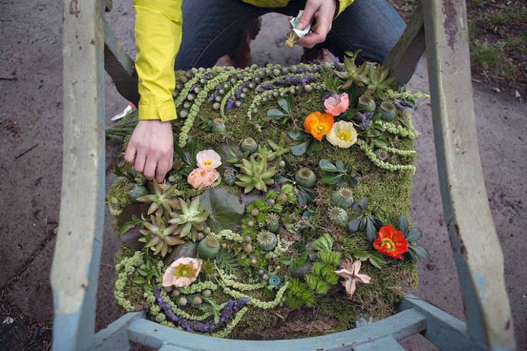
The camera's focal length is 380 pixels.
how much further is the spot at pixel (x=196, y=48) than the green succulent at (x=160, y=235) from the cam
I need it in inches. 8.7 inches.
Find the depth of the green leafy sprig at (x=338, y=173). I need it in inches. 23.3 inches.
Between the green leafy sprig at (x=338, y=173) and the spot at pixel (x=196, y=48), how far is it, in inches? 15.3 inches.
